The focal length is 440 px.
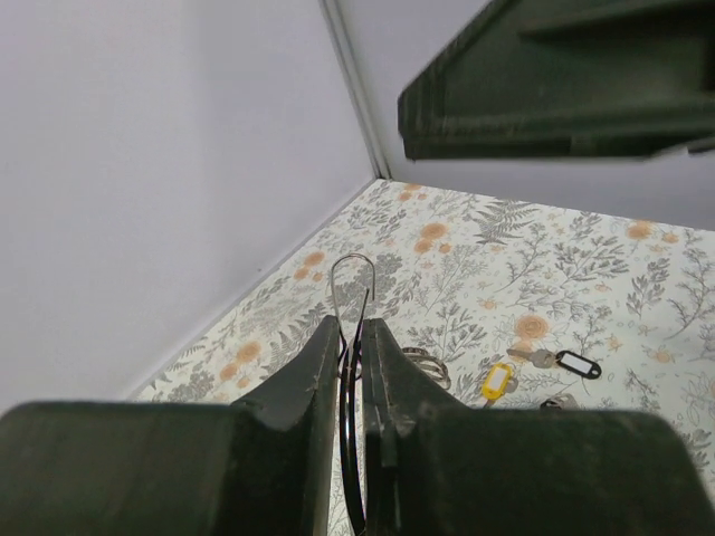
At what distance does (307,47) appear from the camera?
0.775 metres

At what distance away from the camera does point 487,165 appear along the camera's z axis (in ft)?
2.582

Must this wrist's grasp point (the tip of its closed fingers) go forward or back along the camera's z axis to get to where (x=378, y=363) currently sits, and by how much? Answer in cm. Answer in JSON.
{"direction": "back", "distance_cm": 5.0}

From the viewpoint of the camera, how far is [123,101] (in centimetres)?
58.8

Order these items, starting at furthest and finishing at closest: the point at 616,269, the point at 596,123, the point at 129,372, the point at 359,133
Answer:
1. the point at 359,133
2. the point at 129,372
3. the point at 616,269
4. the point at 596,123

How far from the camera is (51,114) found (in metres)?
0.536

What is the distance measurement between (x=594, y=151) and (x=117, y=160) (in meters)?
0.634

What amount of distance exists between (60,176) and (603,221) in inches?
29.75

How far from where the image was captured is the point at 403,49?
75.6cm

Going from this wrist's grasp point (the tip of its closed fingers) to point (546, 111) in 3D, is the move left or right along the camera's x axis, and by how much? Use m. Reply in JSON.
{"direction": "right", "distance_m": 0.047}

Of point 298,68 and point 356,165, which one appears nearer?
point 298,68

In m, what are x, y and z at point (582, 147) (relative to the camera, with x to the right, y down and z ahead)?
(0.071, -0.040, 0.137)

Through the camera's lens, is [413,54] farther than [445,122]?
Yes

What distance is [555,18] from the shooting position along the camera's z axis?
97 millimetres

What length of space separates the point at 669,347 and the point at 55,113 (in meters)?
0.774

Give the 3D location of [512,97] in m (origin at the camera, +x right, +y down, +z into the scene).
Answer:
(0.036, -0.042, 0.102)

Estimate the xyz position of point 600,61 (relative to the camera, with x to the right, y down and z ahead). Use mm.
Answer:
(54, -48, 97)

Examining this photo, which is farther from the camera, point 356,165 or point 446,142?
point 356,165

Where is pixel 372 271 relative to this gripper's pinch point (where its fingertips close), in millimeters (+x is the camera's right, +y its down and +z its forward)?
(24, -22, 569)

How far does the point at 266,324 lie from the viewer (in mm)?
704

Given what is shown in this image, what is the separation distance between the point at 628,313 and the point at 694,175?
0.237 metres

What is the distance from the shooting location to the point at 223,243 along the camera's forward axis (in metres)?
0.757

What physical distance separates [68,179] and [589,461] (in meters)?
0.683

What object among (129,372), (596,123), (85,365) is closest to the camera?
(596,123)

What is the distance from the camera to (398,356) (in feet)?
0.342

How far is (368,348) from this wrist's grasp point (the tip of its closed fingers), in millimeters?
40

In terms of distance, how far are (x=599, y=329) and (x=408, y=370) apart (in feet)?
1.622
